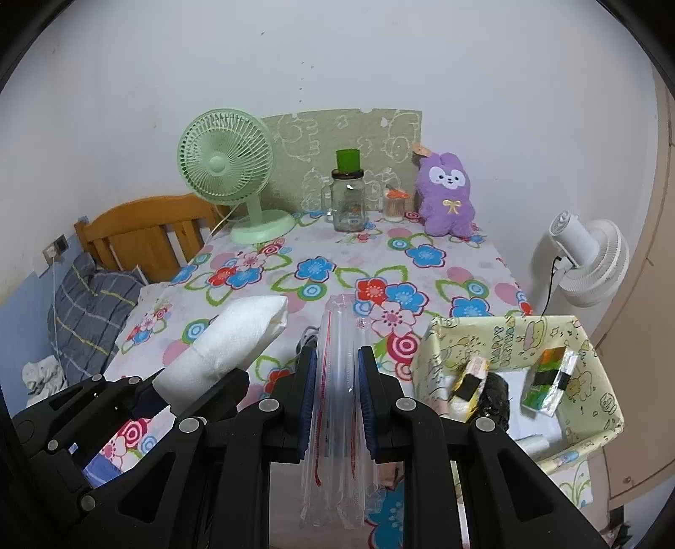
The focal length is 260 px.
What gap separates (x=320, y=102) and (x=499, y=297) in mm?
598

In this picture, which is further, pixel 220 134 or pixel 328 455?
pixel 220 134

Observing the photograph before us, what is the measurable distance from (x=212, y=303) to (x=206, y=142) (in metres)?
0.315

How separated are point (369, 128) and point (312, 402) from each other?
2.155 ft

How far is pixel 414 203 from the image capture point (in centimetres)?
67.2

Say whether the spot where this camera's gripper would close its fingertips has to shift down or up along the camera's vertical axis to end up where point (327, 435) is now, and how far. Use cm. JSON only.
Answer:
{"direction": "down", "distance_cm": 2.2}

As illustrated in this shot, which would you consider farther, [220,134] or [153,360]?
[220,134]

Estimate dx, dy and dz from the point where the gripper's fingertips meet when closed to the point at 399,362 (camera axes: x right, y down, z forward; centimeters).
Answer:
(8.0, 5.5, 18.2)

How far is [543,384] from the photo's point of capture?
0.651 ft

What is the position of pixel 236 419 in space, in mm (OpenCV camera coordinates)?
(-31, 41, 70)

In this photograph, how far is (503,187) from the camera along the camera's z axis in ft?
1.933

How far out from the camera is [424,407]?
76 mm

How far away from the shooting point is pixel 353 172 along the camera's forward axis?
0.518 metres

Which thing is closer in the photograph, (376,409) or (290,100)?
(376,409)

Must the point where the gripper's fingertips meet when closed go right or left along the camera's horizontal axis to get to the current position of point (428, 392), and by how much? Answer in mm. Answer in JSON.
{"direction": "right", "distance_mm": 74}

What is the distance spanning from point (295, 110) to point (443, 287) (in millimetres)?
552

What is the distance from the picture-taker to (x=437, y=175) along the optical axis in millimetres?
535

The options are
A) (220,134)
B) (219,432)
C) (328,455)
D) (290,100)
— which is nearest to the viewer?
(219,432)

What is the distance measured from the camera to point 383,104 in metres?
0.516

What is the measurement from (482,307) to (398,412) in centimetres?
36.7

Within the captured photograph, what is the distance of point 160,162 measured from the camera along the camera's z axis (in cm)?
64.1

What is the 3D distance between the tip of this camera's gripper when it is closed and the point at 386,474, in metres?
0.163

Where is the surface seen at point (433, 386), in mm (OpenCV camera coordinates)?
(76, 75, 182)

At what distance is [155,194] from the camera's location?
712 millimetres

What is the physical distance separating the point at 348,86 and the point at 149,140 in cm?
65.6

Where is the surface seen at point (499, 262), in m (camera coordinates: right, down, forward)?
(0.344, -0.057, 0.467)

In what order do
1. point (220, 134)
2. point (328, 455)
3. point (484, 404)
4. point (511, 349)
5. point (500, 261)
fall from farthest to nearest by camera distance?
point (500, 261) > point (220, 134) > point (511, 349) > point (484, 404) > point (328, 455)
